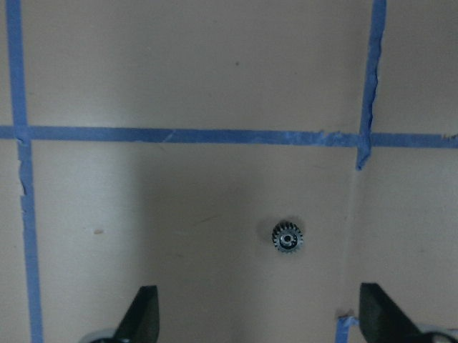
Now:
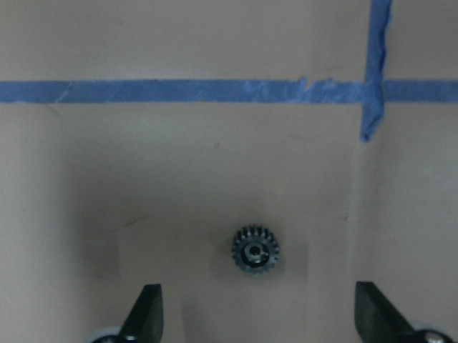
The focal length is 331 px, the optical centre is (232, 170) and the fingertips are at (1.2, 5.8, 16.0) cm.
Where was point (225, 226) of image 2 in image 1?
[268, 222]
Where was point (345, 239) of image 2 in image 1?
[344, 231]
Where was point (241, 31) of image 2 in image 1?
[286, 100]
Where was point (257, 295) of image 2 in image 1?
[286, 268]
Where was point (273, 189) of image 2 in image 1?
[300, 199]
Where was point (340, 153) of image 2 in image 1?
[343, 176]
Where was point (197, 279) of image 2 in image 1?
[246, 257]
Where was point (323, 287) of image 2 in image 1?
[328, 263]
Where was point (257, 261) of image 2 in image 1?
[289, 245]
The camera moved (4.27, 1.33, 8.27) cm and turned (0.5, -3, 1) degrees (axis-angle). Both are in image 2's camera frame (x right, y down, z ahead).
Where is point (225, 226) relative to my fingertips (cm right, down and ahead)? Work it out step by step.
In image 1: (268, 222)
Lens distortion: small
Corrected for the turn = (268, 222) rotated by (-0.5, 3, -1) degrees = (287, 225)
Disparity in x = 287 − 225 = 62 px
Pixels from centre = 287 − 232 = 55 px
Depth = (focal length × move right − pixels from centre × move ahead) ÷ disparity = (331 × 4.27 − 55 × 8.27) ÷ 62 = (1413.37 − 454.85) ÷ 62 = 958.52 ÷ 62 = 15.5 cm
Right of the camera = (x − centre x) × depth ÷ focal length = (225 − 232) × 15.5 ÷ 331 = -0.3 cm
Down from the camera = (y − centre y) × depth ÷ focal length = (226 − 170) × 15.5 ÷ 331 = 2.6 cm
From the fingertips = (right, down, depth) − fingertips = (-0.3, 2.6, 15.5) − (1.2, 5.8, 16.0) = (-1.5, -3.2, -0.5) cm
Between the fingers? no
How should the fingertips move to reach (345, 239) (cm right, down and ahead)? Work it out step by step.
In image 1: (344, 231)
Lens distortion: small
Corrected for the turn = (344, 231) rotated by (-0.5, 3, -1) degrees = (365, 233)
Disparity in x = 365 − 345 = 20 px
Pixels from centre = 365 − 232 = 133 px
Depth = (focal length × move right − pixels from centre × move ahead) ÷ disparity = (331 × 4.27 − 133 × 8.27) ÷ 20 = (1413.37 − 1099.91) ÷ 20 = 313.46 ÷ 20 = 15.7 cm
Right of the camera = (x − centre x) × depth ÷ focal length = (345 − 232) × 15.7 ÷ 331 = 5.4 cm
Down from the camera = (y − centre y) × depth ÷ focal length = (239 − 170) × 15.7 ÷ 331 = 3.3 cm
From the fingertips = (right, down, depth) − fingertips = (5.4, 3.3, 15.7) − (1.2, 5.8, 16.0) = (4.2, -2.5, -0.3) cm
Between the fingers? no
